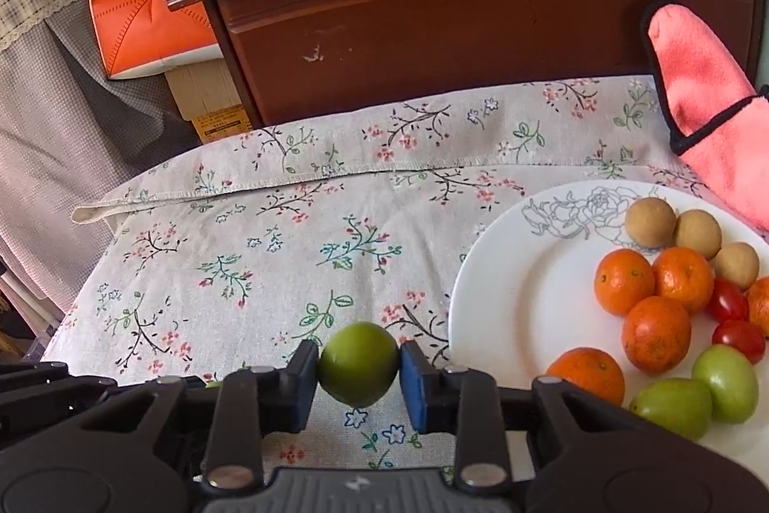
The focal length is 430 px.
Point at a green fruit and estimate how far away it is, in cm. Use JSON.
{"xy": [357, 367], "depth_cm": 12.7}
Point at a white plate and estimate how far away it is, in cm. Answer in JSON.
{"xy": [524, 303], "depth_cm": 18.5}
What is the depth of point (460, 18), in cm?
25.6
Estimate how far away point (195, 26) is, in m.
0.359
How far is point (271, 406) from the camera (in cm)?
9.4
